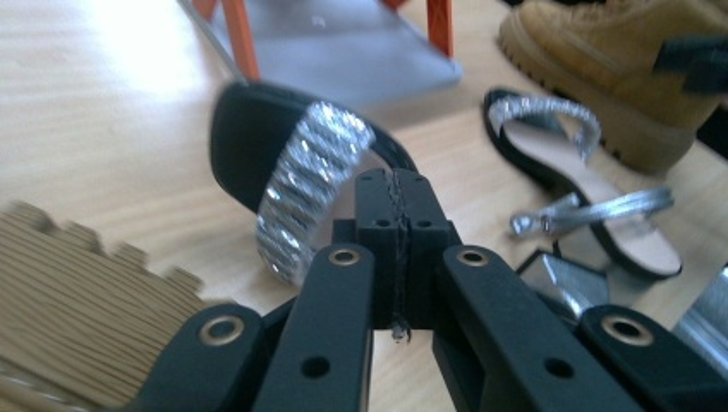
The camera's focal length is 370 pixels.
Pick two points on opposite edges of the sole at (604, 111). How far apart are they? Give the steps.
Physical size ≈ 25.2 cm
Edge pixels: (500, 41), (677, 160)
Size in pixels = √((677 − 500)² + (160 − 41)²) = 213 px
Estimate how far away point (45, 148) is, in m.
0.229
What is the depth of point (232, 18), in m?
0.289
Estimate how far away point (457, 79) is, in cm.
40.9
